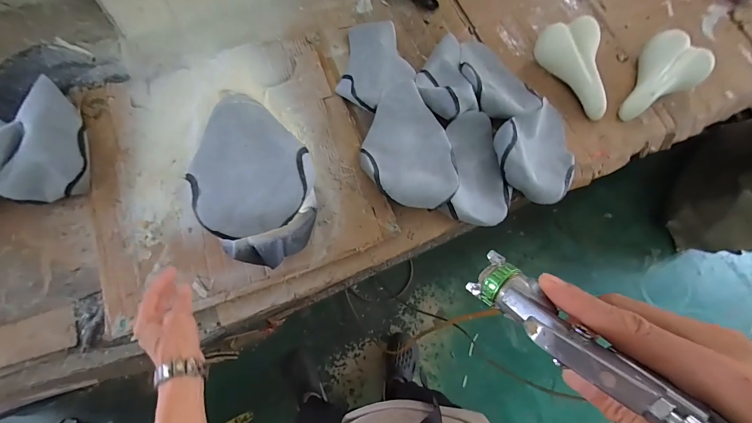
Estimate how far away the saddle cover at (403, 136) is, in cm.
71.5
